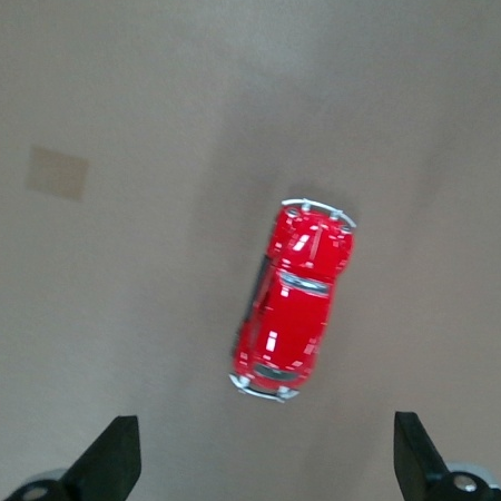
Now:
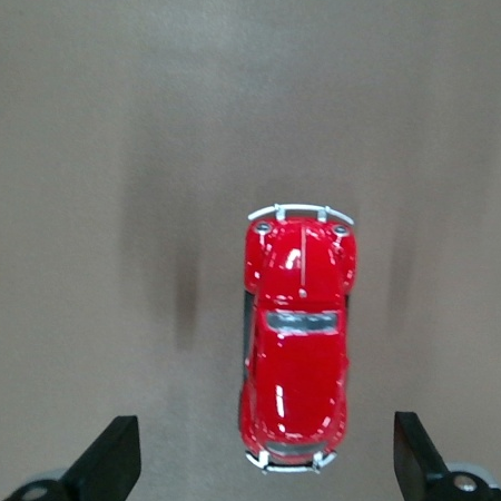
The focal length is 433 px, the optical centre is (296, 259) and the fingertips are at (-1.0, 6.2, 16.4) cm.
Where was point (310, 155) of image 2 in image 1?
[336, 170]
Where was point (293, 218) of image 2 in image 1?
[314, 212]
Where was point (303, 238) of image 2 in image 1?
[319, 228]
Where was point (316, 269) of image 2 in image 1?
[322, 251]
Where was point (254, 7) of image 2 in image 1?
[325, 55]
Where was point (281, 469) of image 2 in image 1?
[253, 393]
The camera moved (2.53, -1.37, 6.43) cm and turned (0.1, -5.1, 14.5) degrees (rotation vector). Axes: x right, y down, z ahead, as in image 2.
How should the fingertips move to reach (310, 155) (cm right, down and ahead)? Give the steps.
Match in image 1: (336, 170)
Lens distortion: small
Without the rotation = (336, 170) rotated by (-0.1, 5.1, -14.5) degrees = (351, 158)
Parallax in x = 351 - 310 = 41 px
Pixels from centre = 351 - 296 = 55 px
Depth = (focal length · move right - pixels from centre · move ahead) / parallax = (433 · 2.53 - 55 · 6.43) / 41 = (1095.49 - 353.65) / 41 = 741.84 / 41 = 18.1 cm
Right of the camera = (x - centre x) · depth / focal length = (310 - 296) · 18.1 / 433 = 0.6 cm
Down from the camera = (y - centre y) · depth / focal length = (155 - 259) · 18.1 / 433 = -4.3 cm
Offset = (right, down, depth) - fingertips = (0.6, -4.3, 18.1) - (-1.0, 6.2, 16.4) = (1.6, -10.5, 1.7) cm
Between the fingers? no
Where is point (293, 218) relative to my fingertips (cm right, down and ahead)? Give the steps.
Match in image 1: (314, 212)
Lens distortion: small
Without the rotation = (314, 212) rotated by (-0.1, 5.1, -14.5) degrees = (340, 205)
Parallax in x = 340 - 293 = 47 px
Pixels from centre = 340 - 296 = 44 px
Depth = (focal length · move right - pixels from centre · move ahead) / parallax = (433 · 2.53 - 44 · 6.43) / 47 = (1095.49 - 282.92) / 47 = 812.57 / 47 = 17.3 cm
Right of the camera = (x - centre x) · depth / focal length = (293 - 296) · 17.3 / 433 = -0.1 cm
Down from the camera = (y - centre y) · depth / focal length = (218 - 259) · 17.3 / 433 = -1.6 cm
Offset = (right, down, depth) - fingertips = (-0.1, -1.6, 17.3) - (-1.0, 6.2, 16.4) = (0.9, -7.8, 0.9) cm
Between the fingers? no
